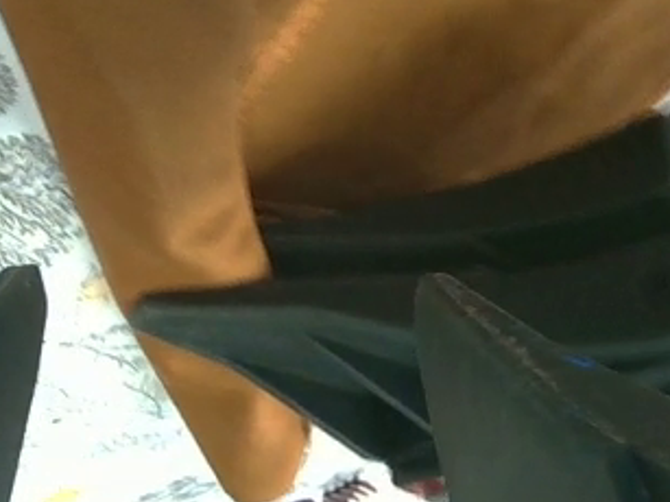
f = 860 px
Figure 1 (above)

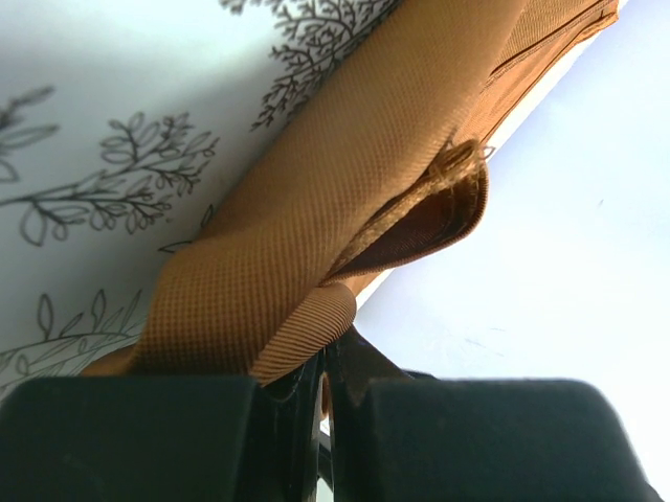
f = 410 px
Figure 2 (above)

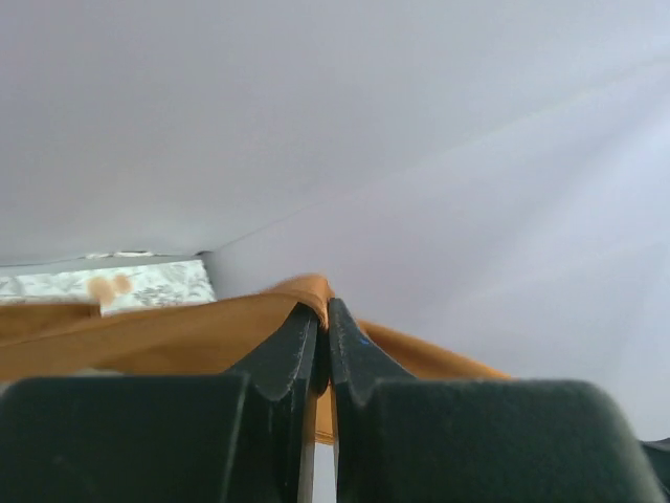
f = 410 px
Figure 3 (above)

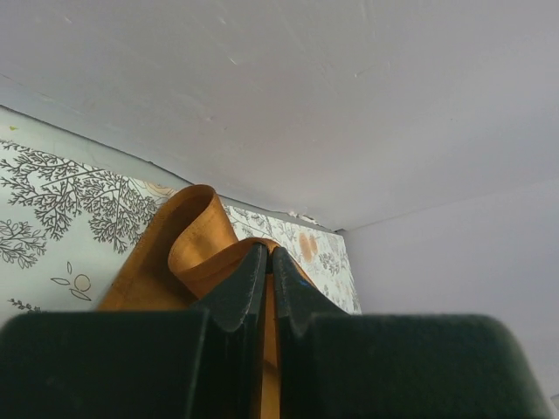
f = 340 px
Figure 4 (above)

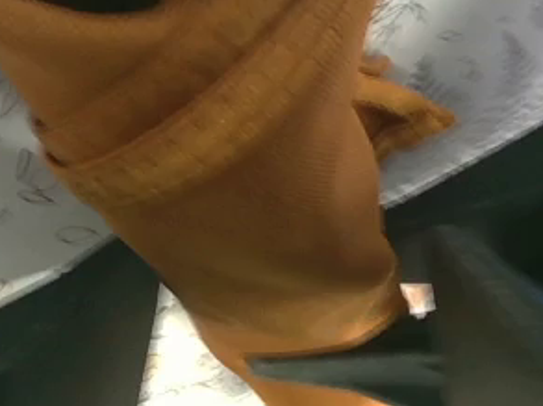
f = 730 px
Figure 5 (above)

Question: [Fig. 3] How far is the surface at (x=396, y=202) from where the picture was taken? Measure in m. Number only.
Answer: 0.720

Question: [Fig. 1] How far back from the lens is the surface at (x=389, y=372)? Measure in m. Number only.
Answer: 0.205

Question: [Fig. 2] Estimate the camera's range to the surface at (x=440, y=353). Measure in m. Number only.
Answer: 0.745

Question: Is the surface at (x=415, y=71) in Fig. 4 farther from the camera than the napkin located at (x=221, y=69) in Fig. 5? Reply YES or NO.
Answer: YES

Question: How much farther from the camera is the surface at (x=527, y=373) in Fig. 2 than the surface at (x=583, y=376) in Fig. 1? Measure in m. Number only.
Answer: 0.572

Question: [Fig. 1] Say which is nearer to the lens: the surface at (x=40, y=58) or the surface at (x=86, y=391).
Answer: surface at (x=40, y=58)

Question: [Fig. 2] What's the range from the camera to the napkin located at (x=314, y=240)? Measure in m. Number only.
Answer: 0.060

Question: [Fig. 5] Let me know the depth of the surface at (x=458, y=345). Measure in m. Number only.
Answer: 0.119

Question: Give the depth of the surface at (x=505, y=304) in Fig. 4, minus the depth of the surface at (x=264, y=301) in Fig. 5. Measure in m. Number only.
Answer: 0.457

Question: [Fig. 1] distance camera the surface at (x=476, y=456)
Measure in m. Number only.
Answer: 0.116

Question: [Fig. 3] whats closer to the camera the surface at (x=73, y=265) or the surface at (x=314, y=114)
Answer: surface at (x=314, y=114)

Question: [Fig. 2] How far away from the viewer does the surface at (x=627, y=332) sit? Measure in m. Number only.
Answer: 0.582

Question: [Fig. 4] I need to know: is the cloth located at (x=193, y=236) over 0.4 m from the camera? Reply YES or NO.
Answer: NO

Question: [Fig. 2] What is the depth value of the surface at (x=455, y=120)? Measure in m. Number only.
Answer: 0.065

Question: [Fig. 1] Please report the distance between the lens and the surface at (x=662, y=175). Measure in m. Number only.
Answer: 0.181

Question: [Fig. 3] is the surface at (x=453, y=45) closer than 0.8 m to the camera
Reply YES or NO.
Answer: YES

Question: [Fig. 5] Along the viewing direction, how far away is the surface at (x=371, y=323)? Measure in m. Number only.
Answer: 0.157

